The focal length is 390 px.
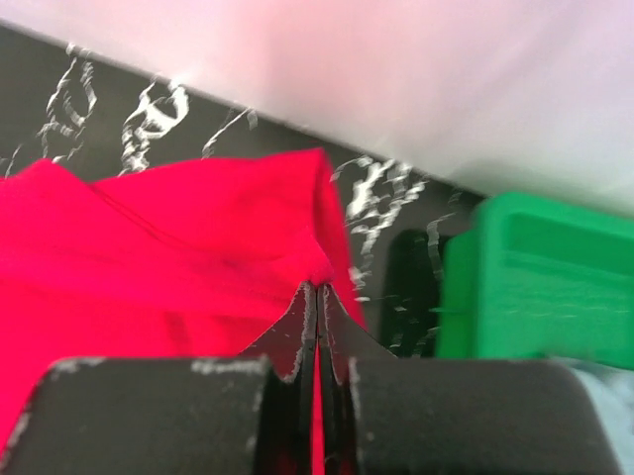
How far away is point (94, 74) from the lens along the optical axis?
215 millimetres

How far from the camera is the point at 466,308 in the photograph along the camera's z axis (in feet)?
0.664

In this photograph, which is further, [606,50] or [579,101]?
[579,101]

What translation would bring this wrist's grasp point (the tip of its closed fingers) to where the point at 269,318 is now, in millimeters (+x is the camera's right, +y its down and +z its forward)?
(-26, 23, 64)

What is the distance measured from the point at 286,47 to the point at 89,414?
176mm

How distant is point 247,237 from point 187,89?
0.313 feet

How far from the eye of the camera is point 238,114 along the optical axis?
23.2 cm

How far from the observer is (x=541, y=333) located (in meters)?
0.257

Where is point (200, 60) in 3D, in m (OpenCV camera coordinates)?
(-0.063, -0.095, 0.203)

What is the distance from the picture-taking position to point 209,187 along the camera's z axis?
0.215 meters

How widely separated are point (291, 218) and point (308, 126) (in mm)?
61

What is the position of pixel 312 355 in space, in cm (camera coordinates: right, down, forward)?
(-0.2, 2.4, 8.3)

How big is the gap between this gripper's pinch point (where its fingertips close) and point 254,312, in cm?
7.5

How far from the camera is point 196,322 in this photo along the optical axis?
209 mm

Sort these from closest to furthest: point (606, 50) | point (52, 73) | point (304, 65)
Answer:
point (606, 50)
point (304, 65)
point (52, 73)

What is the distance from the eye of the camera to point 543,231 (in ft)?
0.707

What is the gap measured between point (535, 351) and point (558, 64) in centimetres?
18.5

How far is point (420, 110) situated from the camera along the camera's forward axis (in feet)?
0.642

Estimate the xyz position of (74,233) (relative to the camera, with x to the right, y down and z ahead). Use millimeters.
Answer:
(-129, -5, 202)

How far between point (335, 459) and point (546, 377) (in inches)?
1.67

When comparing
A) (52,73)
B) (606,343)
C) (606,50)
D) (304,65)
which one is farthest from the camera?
(606,343)

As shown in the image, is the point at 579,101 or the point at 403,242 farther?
the point at 403,242

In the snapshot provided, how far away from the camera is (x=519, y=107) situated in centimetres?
17.3

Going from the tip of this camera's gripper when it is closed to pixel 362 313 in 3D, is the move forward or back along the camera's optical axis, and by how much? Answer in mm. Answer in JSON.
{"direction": "forward", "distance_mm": 82}

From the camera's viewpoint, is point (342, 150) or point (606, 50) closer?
point (606, 50)

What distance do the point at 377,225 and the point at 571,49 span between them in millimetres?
132

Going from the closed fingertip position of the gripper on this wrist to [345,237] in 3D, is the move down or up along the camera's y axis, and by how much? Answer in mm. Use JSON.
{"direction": "up", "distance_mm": 22}
